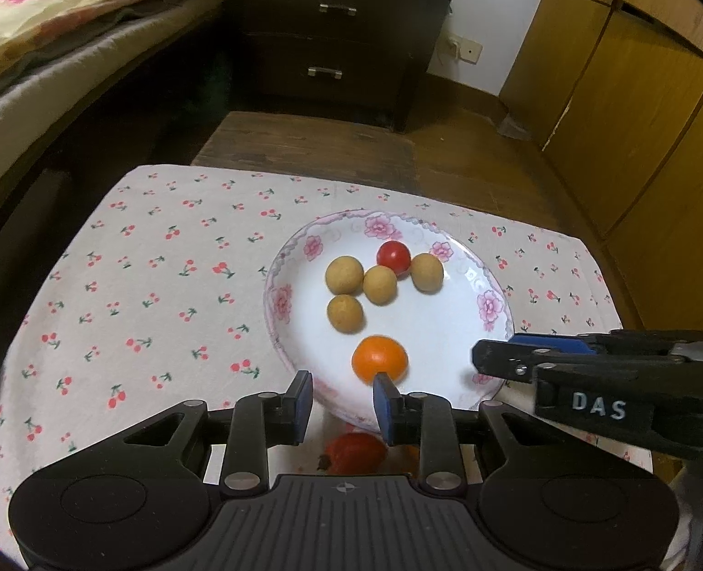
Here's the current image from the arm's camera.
how far is the flowered plate at (273, 308) from the surface at (497, 86) in real life
Measure in inches. Tell me briefly. -> Estimated: 57.2 inches.
Estimate how far from the lens the flowered plate at (273, 308) is. Measure in inches. Tell me briefly. -> The camera is 8.5 inches from the flowered plate at (273, 308).
How distant is the red fruit at (355, 454) from the cherry-print cloth at (163, 290), in inches? Tell me briefly. -> That's roughly 7.3 inches.
Is the orange fruit at (380, 357) located more distant from the camera compared to the red cherry tomato at (393, 257)? Reply YES or NO. -> NO
Please report the distance between the lens and the red fruit at (355, 454). Measure in inches. Tell me briefly. -> Depth: 7.0 inches.
whats closer to the camera the cherry-print cloth at (163, 290) or the surface at (254, 29)
Tell me briefly. -> Going with the cherry-print cloth at (163, 290).
I'd like the distance from the camera to the surface at (322, 244). Measure in inches. Tell me briefly. -> Close to 10.7 inches.
The red cherry tomato at (393, 257) is how far from the surface at (79, 395), in inches? Tell me briefly. -> The distance is about 10.2 inches.
